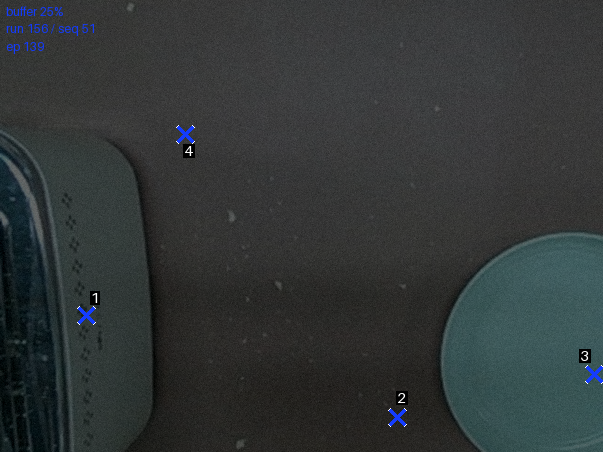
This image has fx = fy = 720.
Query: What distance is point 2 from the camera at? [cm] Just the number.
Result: 57.9
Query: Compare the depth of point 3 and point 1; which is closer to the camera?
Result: point 1
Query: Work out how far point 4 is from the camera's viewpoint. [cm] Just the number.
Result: 57.4
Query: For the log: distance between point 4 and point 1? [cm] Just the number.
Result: 18.1
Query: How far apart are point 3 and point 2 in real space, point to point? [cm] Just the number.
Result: 16.2
